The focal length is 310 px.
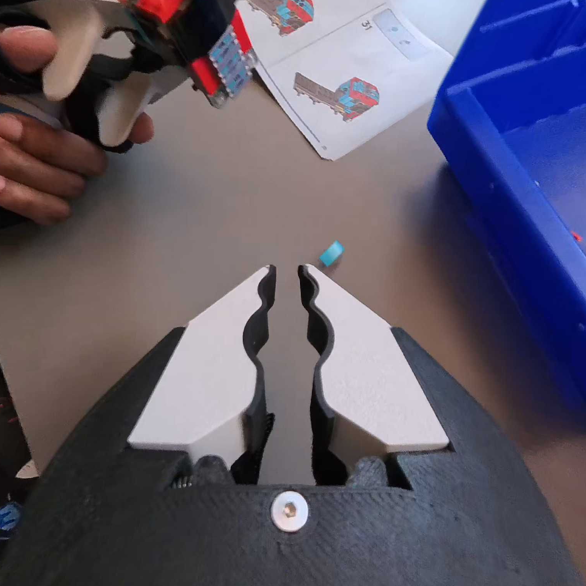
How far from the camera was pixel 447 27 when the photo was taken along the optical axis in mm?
253

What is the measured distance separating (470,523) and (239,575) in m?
0.037

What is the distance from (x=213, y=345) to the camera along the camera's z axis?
88mm

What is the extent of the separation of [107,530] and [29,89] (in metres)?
0.220

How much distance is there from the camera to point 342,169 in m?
0.225

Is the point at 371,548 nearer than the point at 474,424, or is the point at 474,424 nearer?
the point at 371,548

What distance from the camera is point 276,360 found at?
0.190m

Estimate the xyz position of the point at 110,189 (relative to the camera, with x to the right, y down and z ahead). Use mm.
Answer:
(-142, -80, 242)

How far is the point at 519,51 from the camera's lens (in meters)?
0.162

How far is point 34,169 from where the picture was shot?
18.3cm

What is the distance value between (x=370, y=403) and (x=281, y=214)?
17.0cm

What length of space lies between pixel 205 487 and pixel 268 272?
0.084 meters

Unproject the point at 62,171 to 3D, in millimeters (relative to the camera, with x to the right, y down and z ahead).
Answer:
(-145, -76, 196)

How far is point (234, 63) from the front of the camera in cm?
14.8

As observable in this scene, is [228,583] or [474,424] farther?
[474,424]

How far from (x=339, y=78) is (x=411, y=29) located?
73 millimetres

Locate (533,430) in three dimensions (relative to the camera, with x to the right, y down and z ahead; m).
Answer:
(0.128, 0.073, 0.165)

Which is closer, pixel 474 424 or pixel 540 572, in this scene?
pixel 540 572

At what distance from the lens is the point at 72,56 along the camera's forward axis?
0.157 metres

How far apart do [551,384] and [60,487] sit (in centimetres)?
21.7

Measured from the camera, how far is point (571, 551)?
14.8 cm
